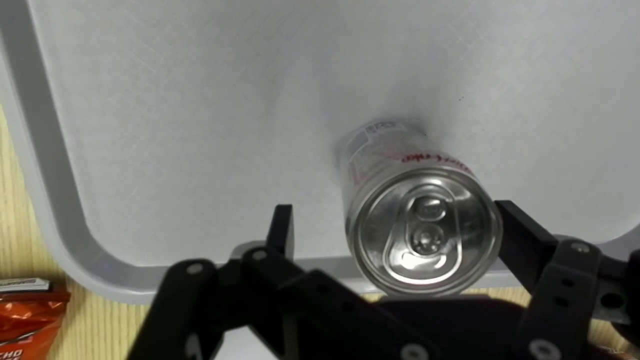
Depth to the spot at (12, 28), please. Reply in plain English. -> The spot at (12, 28) sits about 20.4 cm away.
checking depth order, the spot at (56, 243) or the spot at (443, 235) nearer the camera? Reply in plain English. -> The nearer one is the spot at (443, 235).
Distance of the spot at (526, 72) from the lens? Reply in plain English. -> Maybe 21.5 cm.
